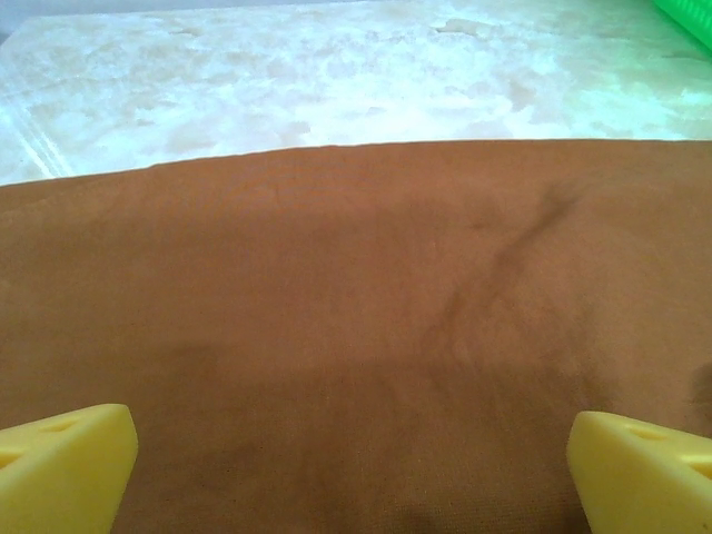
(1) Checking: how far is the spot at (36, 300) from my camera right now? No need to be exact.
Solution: 177 millimeters.
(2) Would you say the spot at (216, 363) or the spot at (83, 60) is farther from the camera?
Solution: That's the spot at (83, 60).
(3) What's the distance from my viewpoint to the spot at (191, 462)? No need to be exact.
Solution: 138 millimeters, roughly.
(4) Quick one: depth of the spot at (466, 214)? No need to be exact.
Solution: It's 199 millimeters away.
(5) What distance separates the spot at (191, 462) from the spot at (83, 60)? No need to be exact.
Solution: Estimated: 324 millimeters.
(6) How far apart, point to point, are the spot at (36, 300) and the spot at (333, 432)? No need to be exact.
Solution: My estimate is 134 millimeters.
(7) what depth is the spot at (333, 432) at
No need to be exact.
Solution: The spot at (333, 432) sits about 142 millimeters away.
